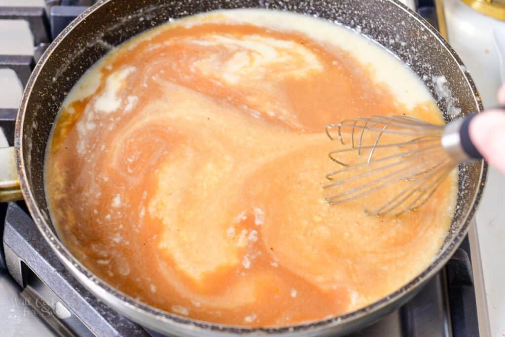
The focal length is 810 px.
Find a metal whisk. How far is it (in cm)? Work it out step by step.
Pixel: (396, 160)
Edges: (326, 175), (473, 145)
Apparent size = sqrt((473 - 326)^2 + (175 - 145)^2) = 150 px
Real size ≈ 11.3 cm
Depth = focal length * real size / apparent size = 810 * 11.3 / 150 = 61.0 cm
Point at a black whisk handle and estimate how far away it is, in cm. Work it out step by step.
Pixel: (467, 139)
Edges: (464, 117), (472, 158)
Apparent size = sqrt((472 - 464)^2 + (158 - 117)^2) = 42 px
Real size ≈ 2.4 cm
Depth = focal length * real size / apparent size = 810 * 2.4 / 42 = 46.3 cm
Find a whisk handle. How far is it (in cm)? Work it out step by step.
Pixel: (459, 140)
Edges: (455, 119), (464, 161)
Apparent size = sqrt((464 - 455)^2 + (161 - 119)^2) = 43 px
Real size ≈ 2.4 cm
Depth = focal length * real size / apparent size = 810 * 2.4 / 43 = 45.2 cm
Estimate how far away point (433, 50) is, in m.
0.662
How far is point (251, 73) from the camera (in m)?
0.689
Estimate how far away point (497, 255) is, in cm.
63.1
